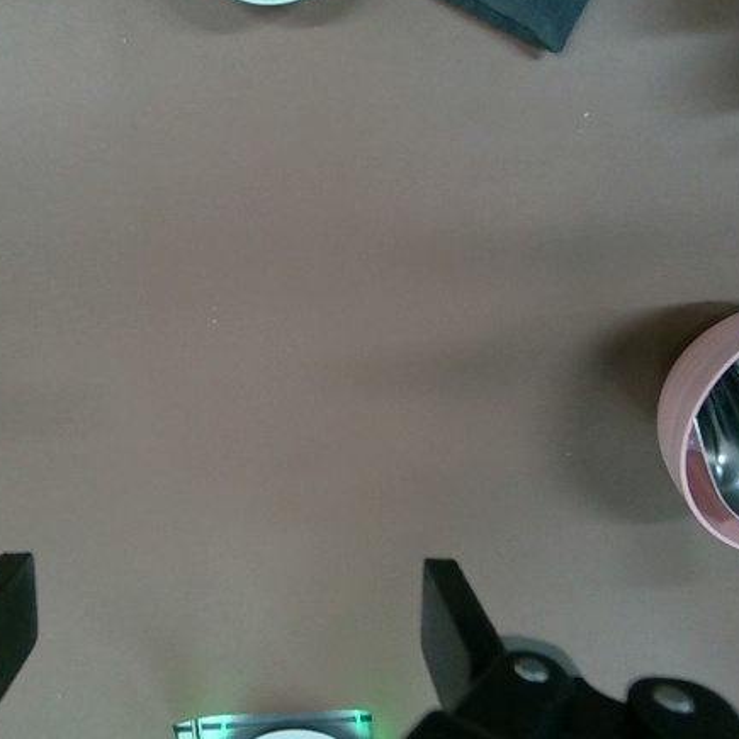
Looking at the image, is the pink cup situated on the gripper's left or right? -> Right.
Forward gap along the gripper's pointing direction between gripper tips and the pink cup? -> 0.300 meters.
